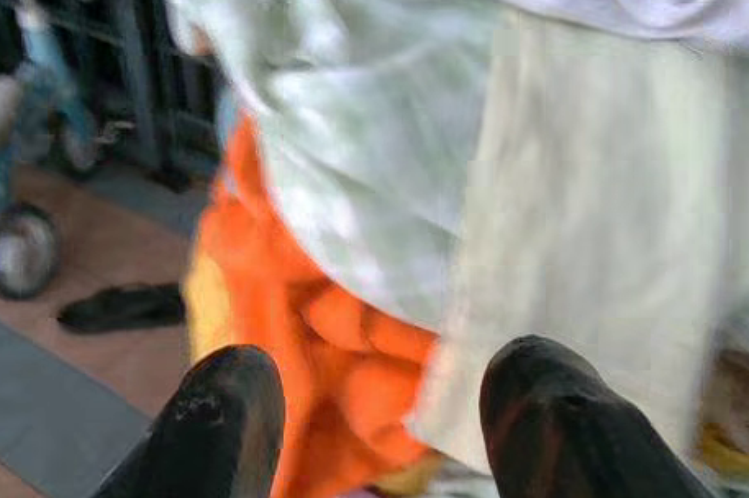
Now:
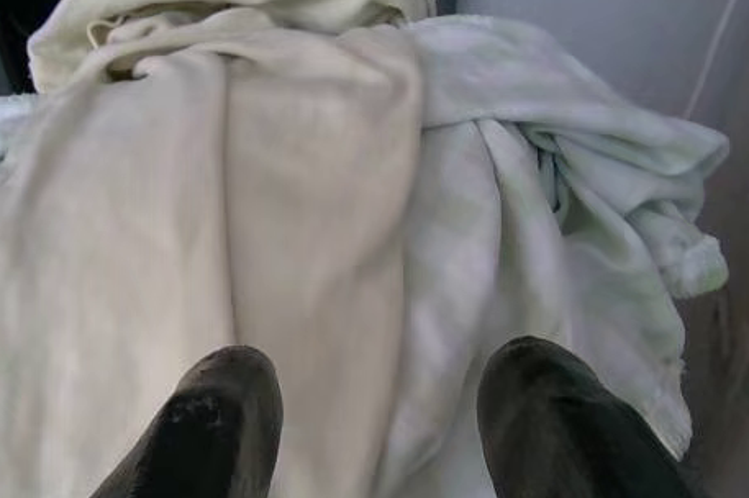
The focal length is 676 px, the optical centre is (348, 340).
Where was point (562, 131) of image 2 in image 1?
out of view
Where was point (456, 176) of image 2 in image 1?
out of view
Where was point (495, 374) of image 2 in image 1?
on the gripper
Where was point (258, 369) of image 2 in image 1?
on the gripper
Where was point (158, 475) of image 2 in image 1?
on the gripper
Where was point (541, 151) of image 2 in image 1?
out of view
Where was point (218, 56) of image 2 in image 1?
out of view
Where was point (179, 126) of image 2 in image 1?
out of view
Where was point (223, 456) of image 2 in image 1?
on the gripper
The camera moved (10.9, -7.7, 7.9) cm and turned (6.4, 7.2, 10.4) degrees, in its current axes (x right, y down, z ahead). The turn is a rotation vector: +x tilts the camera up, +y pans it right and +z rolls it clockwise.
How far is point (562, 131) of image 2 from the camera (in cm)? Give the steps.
Match in image 1: out of view, so can't triangulate
Estimated depth ≈ 22.6 cm
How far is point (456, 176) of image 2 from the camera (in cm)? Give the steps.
Match in image 1: out of view, so can't triangulate
Estimated depth ≈ 20.7 cm
